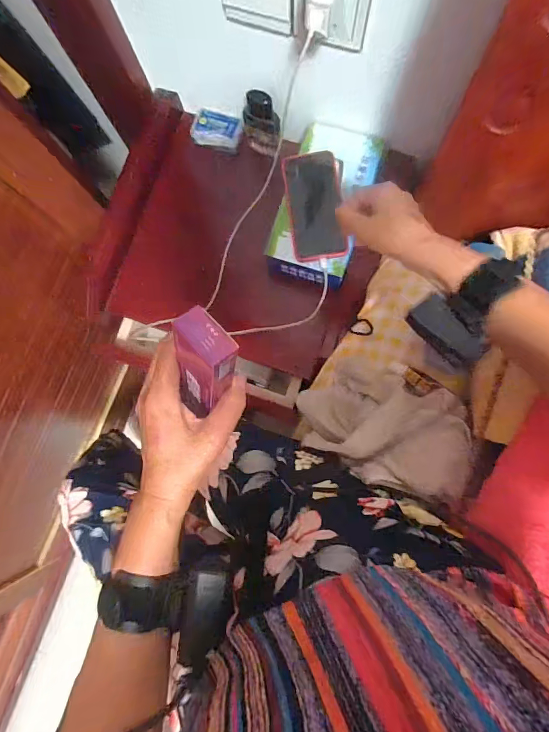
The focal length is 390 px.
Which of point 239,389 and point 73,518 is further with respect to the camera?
point 73,518

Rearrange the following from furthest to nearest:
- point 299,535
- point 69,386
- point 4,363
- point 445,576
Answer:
1. point 69,386
2. point 4,363
3. point 299,535
4. point 445,576

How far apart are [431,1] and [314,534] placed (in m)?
0.65

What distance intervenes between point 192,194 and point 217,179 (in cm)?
5.7

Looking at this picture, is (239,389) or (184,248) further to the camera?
(184,248)

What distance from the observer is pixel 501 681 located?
189 millimetres

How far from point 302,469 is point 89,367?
51.0cm

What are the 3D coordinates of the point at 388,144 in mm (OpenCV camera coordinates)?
(176, -342, 595)

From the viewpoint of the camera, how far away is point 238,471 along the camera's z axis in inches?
18.19

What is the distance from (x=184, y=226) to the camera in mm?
747

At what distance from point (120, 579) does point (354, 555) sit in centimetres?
19.9

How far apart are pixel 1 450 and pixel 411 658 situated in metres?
0.66

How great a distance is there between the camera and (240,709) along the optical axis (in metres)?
0.26

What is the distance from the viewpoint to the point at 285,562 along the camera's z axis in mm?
378

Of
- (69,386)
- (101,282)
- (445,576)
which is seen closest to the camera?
(445,576)

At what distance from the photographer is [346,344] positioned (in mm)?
533

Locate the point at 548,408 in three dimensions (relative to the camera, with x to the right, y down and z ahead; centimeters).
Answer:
(25.1, 3.9, 35.3)

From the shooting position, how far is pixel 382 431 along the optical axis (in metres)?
0.45

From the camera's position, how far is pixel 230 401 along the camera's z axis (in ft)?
0.98

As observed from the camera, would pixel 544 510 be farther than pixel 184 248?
No

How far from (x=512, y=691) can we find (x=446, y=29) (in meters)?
0.68

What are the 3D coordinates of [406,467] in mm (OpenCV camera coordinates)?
(148, 114, 433)

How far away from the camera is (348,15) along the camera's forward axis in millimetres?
423
